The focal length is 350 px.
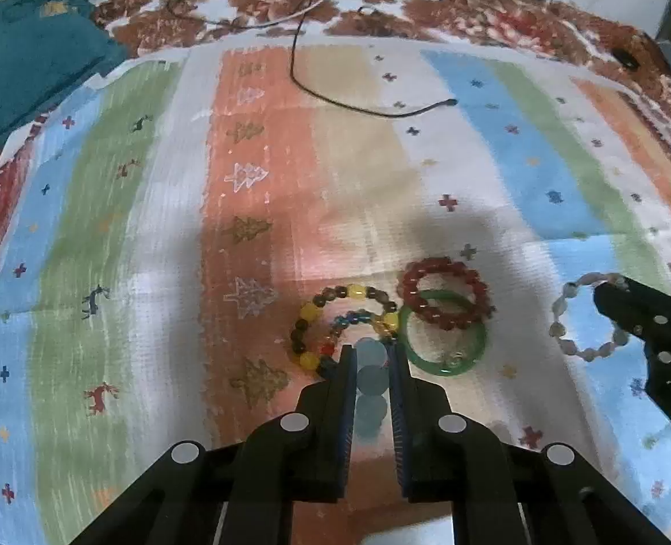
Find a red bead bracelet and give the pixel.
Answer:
(446, 294)

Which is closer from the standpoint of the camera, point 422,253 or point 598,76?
point 422,253

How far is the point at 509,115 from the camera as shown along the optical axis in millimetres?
417

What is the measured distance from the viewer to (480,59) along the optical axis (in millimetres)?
499

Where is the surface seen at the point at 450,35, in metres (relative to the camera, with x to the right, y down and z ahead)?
(0.207, -0.451, 0.534)

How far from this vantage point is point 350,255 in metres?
0.29

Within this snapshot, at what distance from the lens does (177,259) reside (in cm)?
27.7

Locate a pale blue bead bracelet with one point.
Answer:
(372,380)

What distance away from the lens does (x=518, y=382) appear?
245mm

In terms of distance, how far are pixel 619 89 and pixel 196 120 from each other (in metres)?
0.90

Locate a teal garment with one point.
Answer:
(16,65)

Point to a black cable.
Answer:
[397, 116]

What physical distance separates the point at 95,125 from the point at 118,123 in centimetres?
4.2

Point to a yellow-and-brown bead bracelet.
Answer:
(343,317)

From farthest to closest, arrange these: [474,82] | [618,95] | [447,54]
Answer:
[618,95] > [447,54] > [474,82]

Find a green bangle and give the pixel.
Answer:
(443, 340)

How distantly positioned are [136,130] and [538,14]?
898 millimetres

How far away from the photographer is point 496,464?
0.06m

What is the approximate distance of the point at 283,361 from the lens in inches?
9.73

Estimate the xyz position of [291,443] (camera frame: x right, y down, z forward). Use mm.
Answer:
(-11, 38, 72)

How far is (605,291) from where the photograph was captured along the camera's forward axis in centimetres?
14.6

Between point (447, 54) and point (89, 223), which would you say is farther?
point (447, 54)

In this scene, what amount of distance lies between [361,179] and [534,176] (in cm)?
20.9
